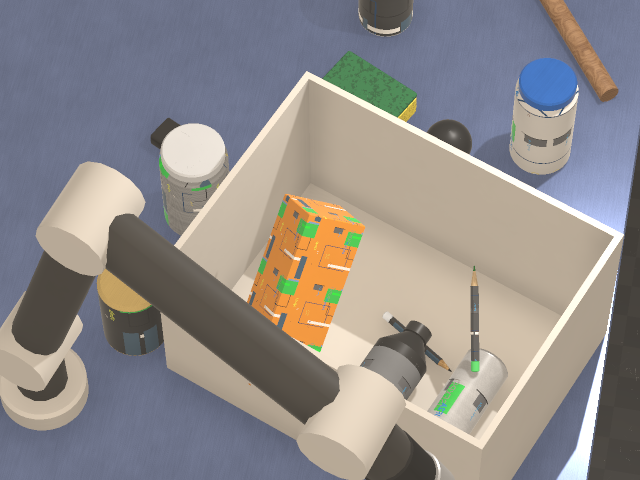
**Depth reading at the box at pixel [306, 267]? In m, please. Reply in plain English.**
The box at pixel [306, 267] is at a depth of 2.86 m.

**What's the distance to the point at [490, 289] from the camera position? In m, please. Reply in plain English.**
The estimated depth of the point at [490, 289] from the camera is 3.03 m.

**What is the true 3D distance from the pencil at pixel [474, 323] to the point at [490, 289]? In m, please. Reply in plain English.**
Between the pencil at pixel [474, 323] and the point at [490, 289], the distance is 0.13 m.

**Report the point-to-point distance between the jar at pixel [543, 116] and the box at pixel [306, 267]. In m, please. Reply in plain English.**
Measured point to point, the jar at pixel [543, 116] and the box at pixel [306, 267] are 0.35 m apart.

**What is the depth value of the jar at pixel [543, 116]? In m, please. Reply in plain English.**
The depth of the jar at pixel [543, 116] is 3.00 m.

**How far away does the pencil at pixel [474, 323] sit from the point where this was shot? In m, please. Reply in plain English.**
In camera coordinates, the pencil at pixel [474, 323] has a depth of 2.91 m.

